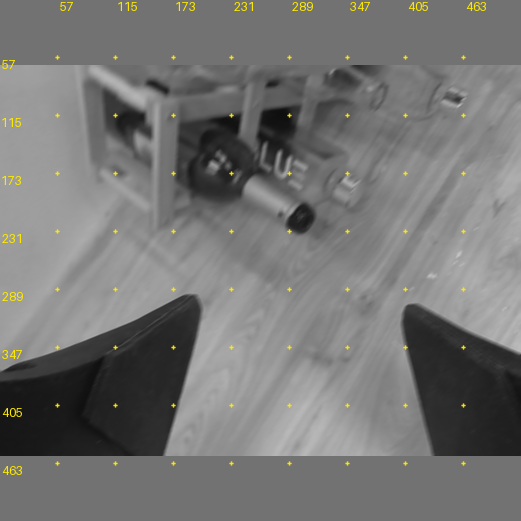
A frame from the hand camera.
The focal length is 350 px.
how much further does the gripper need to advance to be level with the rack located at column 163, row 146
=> 189 millimeters forward.
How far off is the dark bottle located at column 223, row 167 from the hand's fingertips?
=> Around 229 millimeters, I'd say.
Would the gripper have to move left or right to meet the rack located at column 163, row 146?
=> That's left.
